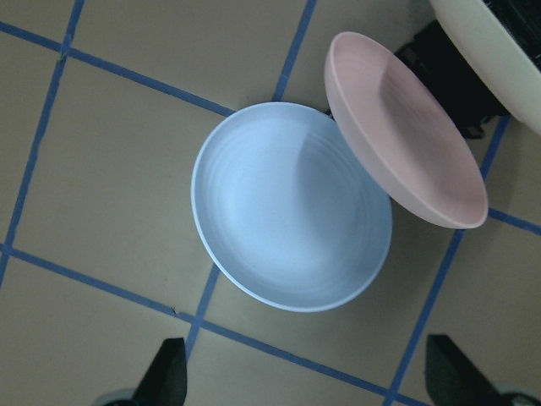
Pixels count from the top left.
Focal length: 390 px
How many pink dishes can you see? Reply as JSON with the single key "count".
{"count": 1}
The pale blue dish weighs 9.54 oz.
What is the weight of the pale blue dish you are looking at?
The pale blue dish weighs 9.54 oz.
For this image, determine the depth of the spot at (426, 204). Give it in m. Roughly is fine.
0.28
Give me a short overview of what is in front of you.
A pale blue dish lies on a beige surface, and a tilted pink dish partly overlaps it. At the upper right there is a white curved object and something black, and dark parts of the gripper show along the bottom edge.
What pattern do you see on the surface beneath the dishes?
A grid of blue lines
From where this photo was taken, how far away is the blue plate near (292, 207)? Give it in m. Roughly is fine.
0.41
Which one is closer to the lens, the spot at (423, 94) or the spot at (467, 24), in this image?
spot at (467, 24)
